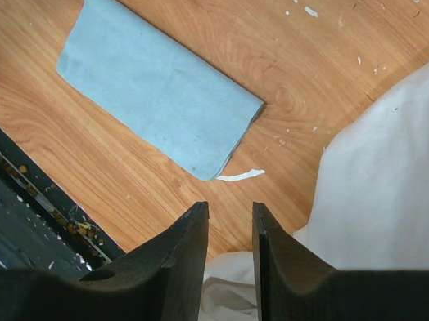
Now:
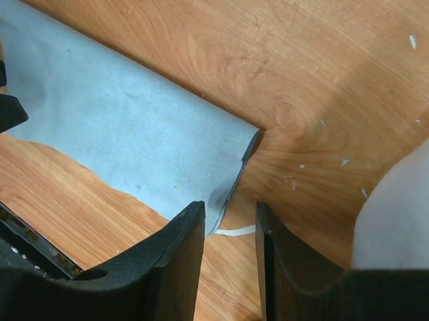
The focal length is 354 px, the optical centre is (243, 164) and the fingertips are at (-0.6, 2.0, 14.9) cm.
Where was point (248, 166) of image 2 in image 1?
[251, 128]
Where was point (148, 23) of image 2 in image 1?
[202, 27]
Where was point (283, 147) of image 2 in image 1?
[277, 116]
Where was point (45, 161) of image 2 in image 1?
[84, 117]
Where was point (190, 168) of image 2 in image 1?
[209, 127]
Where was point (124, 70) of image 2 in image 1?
[179, 53]
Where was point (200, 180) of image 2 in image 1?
[215, 135]
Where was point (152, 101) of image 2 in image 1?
[194, 76]
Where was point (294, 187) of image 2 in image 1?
[280, 144]
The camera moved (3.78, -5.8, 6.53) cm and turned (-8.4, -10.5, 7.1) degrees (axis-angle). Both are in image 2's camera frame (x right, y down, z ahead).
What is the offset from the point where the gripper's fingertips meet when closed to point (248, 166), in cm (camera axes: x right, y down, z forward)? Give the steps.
In image 1: (251, 128)
Lens distortion: small
With the camera's turn undone = (251, 128) rotated by (8.4, 10.5, -7.1) degrees = (310, 68)
Parallax in y = 68 - 166 = -98 px
Pixels from centre = 68 - 164 = -96 px
Depth = (focal length * move down - pixels from centre * move ahead) / parallax = (354 * (-5.8) - (-96) * 6.53) / (-98) = (-2053.2 - (-626.88)) / (-98) = -1426.32 / (-98) = 14.6 cm
Right of the camera = (x - centre x) * depth / focal length = (248 - 243) * 14.6 / 354 = 0.2 cm
Down from the camera = (y - centre y) * depth / focal length = (166 - 164) * 14.6 / 354 = 0.1 cm
Offset = (right, down, depth) - fingertips = (0.2, 0.1, 14.6) - (-0.6, 2.0, 14.9) = (0.8, -1.9, -0.3) cm
Would closing now pinch that exact spot? maybe
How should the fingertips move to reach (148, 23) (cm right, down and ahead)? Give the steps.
In image 1: (202, 27)
Lens distortion: small
With the camera's turn undone = (202, 27) rotated by (8.4, 10.5, -7.1) degrees = (245, -33)
Parallax in x = 245 - 148 = 97 px
Pixels from centre = 245 - 243 = 2 px
Depth = (focal length * move right - pixels from centre * move ahead) / parallax = (354 * 3.78 - 2 * 6.53) / 97 = (1338.12 - 13.06) / 97 = 1325.06 / 97 = 13.7 cm
Right of the camera = (x - centre x) * depth / focal length = (148 - 243) * 13.7 / 354 = -3.7 cm
Down from the camera = (y - centre y) * depth / focal length = (23 - 164) * 13.7 / 354 = -5.5 cm
Offset = (right, down, depth) - fingertips = (-3.7, -5.5, 13.7) - (-0.6, 2.0, 14.9) = (-3.1, -7.5, -1.2) cm
Would closing now pinch that exact spot? no
